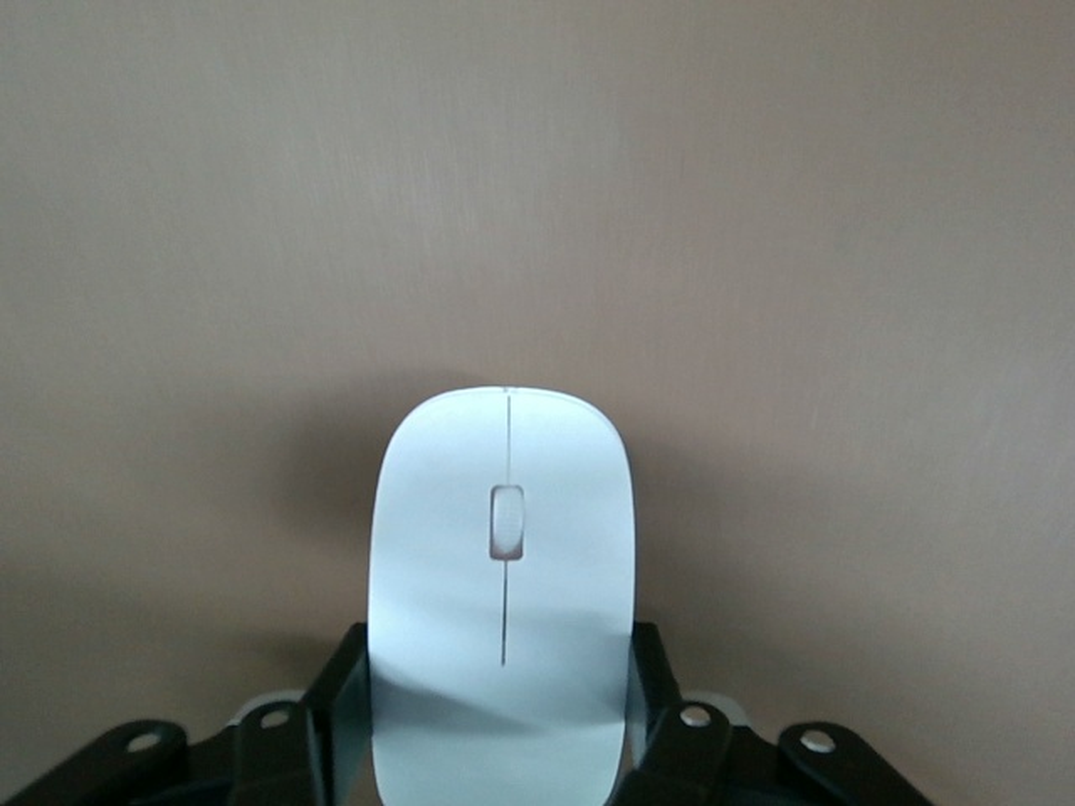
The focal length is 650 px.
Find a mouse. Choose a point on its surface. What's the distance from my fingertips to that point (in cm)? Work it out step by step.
Where the fingertips would meet: at (501, 656), depth: about 16.4 cm
Mouse: at (501, 612), depth: about 14.1 cm
Ahead = object depth - fingertip depth = 14.1 - 16.4 = -2.3 cm
Right of the fingertips: about 0.1 cm
Down from the fingertips: about -1.8 cm
Total distance = sqrt(ahead^2 + right^2 + down^2) = sqrt((-2.3)^2 + 0.1^2 + (-1.8)^2) = 2.9 cm
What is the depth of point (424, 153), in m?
0.158
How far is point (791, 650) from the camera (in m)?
0.189
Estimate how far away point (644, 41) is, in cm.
16.0
